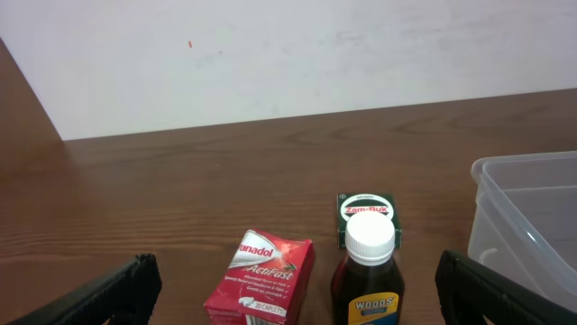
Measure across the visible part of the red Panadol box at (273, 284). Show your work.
True size ≈ 7.3 cm
Edge pixels: (224, 275), (305, 291)
Size in the image = √((305 − 224)² + (291 − 275)²) = 83 px
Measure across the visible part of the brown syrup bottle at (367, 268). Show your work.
True size ≈ 3.9 cm
Edge pixels: (338, 268), (398, 268)
Size in the image = 398 − 338 = 60 px
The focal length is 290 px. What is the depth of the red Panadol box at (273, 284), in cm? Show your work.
Depth = focal length × true size / size in the image = 290 × 7.3 / 83 = 25.5 cm
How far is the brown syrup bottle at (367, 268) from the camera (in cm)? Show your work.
Depth = focal length × true size / size in the image = 290 × 3.9 / 60 = 18.9 cm
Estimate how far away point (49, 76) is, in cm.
58.1
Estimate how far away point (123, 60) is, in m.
0.561
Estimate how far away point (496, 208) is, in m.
0.225
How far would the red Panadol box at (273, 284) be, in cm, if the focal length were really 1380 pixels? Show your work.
Depth = focal length × true size / size in the image = 1380 × 7.3 / 83 = 121.4 cm
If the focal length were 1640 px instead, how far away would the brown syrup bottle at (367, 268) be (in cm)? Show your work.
Depth = focal length × true size / size in the image = 1640 × 3.9 / 60 = 106.6 cm
